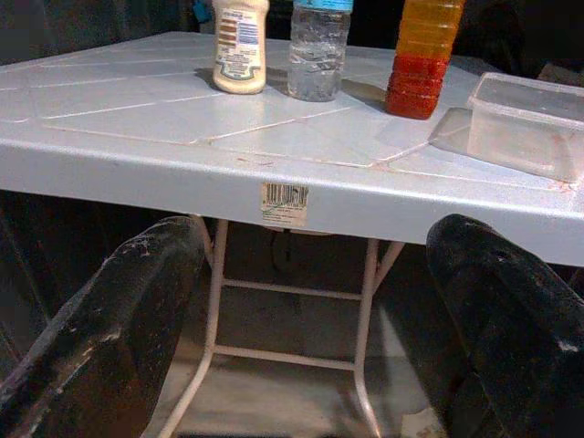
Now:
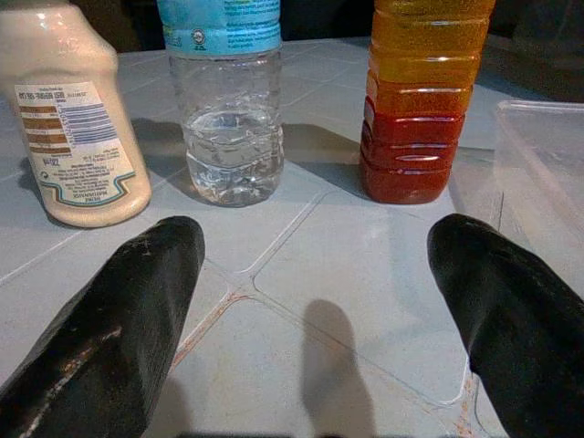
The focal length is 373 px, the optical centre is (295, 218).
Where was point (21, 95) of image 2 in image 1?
[224, 13]
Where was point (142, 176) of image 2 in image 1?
[263, 71]
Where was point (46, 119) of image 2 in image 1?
[231, 26]
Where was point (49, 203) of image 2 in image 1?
[216, 74]
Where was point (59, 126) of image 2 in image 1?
[235, 31]
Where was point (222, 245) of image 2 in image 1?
[295, 109]
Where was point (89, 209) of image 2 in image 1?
[233, 81]
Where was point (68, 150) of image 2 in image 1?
[235, 45]
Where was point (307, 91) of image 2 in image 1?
[378, 70]
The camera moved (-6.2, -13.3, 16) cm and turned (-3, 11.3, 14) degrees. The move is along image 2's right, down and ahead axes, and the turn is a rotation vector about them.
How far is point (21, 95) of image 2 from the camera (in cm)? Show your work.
In image 1: (224, 13)
Lens distortion: small
Corrected for the turn = (224, 13) rotated by (3, -11.3, -14) degrees = (84, 6)
Shift in y = 6 - 95 = -89 px
Pixels from centre = 6 - 218 = -212 px
Depth = (focal length × move down - pixels from centre × move ahead) / shift = (373 × (-13.3) - (-212) × 16) / (-89) = (-4960.9 - (-3392)) / (-89) = -1568.9 / (-89) = 17.6 cm
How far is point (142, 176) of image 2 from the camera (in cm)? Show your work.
In image 1: (263, 71)
Lens distortion: small
Corrected for the turn = (263, 71) rotated by (3, -11.3, -14) degrees = (145, 63)
Shift in y = 63 - 176 = -113 px
Pixels from centre = 63 - 218 = -155 px
Depth = (focal length × move down - pixels from centre × move ahead) / shift = (373 × (-13.3) - (-155) × 16) / (-113) = (-4960.9 - (-2480)) / (-113) = -2480.9 / (-113) = 22.0 cm
